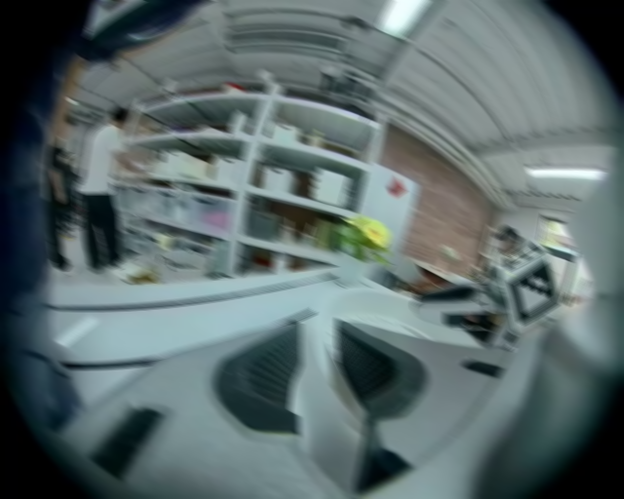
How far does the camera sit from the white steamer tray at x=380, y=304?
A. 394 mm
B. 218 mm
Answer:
B. 218 mm
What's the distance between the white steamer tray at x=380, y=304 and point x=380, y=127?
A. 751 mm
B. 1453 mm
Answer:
B. 1453 mm
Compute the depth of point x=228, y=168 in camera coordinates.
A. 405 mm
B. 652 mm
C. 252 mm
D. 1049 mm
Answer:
D. 1049 mm
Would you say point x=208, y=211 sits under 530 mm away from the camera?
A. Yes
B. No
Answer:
B. No
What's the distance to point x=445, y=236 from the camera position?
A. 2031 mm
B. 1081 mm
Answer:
A. 2031 mm
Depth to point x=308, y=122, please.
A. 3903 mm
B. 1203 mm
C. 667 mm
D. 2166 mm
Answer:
B. 1203 mm
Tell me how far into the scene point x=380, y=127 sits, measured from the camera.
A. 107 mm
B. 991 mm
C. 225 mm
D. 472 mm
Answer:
B. 991 mm
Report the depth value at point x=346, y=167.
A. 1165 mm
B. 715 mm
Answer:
A. 1165 mm
